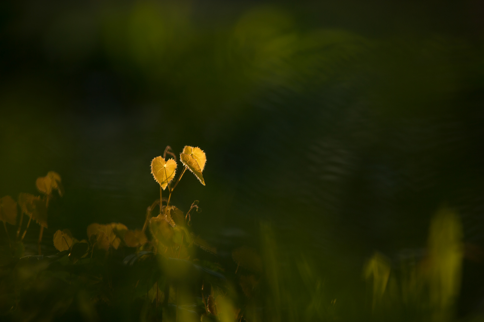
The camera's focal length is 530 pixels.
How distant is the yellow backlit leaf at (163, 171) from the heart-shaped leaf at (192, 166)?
0.031 m
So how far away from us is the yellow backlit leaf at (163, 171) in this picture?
0.462 m
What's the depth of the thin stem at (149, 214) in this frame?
0.512 m
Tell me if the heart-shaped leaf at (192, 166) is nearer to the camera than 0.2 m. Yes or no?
No
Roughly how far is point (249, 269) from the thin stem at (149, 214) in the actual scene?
0.114 m
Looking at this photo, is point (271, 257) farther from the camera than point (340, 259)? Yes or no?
No
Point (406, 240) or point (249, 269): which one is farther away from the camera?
Point (406, 240)
